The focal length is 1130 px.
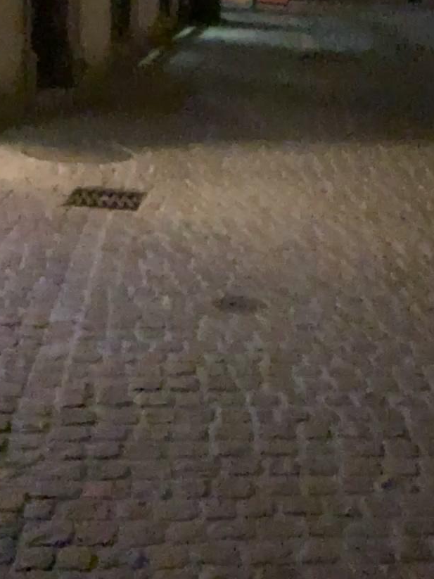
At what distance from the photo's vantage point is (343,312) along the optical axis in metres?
4.00

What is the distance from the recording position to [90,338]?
3697 mm

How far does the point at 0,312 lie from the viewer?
3890 millimetres

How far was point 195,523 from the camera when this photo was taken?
2.60m

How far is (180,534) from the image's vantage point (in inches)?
100

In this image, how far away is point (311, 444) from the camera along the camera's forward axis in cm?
300
